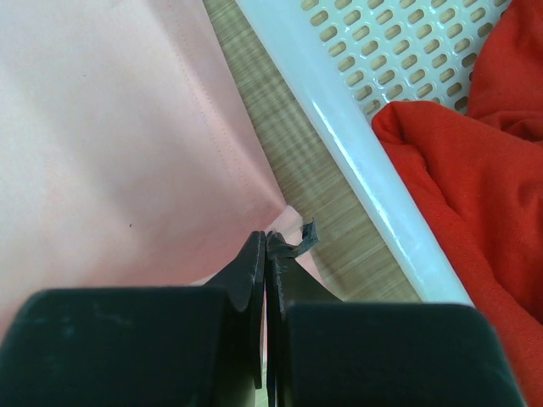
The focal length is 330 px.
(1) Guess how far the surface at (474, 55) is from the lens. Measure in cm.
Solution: Looks like 19.2 centimetres.
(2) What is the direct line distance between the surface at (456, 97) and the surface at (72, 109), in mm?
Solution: Around 224 millimetres.
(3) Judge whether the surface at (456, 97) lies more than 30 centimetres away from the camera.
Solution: no
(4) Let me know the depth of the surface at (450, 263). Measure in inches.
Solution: About 4.6 inches from the camera.
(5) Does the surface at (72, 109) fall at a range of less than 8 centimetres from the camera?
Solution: no
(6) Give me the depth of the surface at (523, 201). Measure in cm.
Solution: The camera is 11.7 centimetres from the surface at (523, 201).
